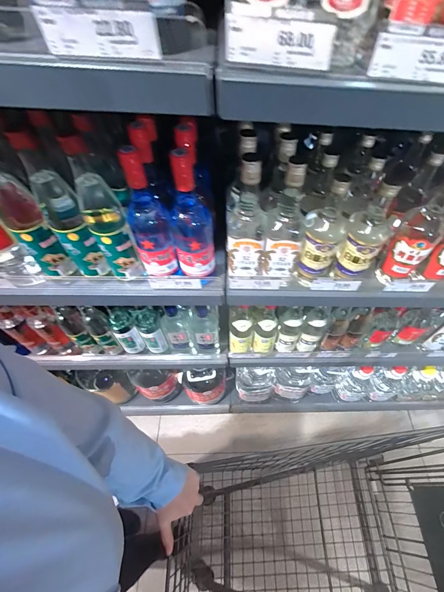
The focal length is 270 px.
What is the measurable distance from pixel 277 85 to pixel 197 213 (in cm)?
22.4

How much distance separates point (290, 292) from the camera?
1.880 ft

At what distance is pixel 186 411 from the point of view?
1.14 m

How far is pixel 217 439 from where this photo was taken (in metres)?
1.16

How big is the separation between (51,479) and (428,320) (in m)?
0.90

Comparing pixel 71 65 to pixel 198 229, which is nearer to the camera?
pixel 71 65

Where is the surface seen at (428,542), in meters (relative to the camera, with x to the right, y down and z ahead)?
(0.456, 0.546, 0.485)

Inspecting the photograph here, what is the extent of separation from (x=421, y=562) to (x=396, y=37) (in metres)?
0.92

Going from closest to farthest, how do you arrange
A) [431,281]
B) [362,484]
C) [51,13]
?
[51,13]
[431,281]
[362,484]

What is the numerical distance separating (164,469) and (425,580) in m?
0.63

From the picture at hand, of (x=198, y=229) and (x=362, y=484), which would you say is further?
(x=362, y=484)

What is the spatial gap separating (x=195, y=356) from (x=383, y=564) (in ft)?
2.41

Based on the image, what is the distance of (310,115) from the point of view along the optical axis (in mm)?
317

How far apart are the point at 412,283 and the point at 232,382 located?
2.706 feet

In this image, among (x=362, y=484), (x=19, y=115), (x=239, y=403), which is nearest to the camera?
(x=19, y=115)

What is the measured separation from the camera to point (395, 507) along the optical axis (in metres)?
0.58

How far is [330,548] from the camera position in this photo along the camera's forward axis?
59.4cm

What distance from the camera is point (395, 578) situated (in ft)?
1.75

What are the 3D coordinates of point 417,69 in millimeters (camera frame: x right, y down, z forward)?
(204, -225, 290)

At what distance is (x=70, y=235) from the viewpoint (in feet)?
1.68

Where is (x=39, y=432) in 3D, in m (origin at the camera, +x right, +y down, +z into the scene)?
(-0.124, 0.098, 0.195)

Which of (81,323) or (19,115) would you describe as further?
(81,323)

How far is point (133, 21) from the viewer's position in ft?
0.97
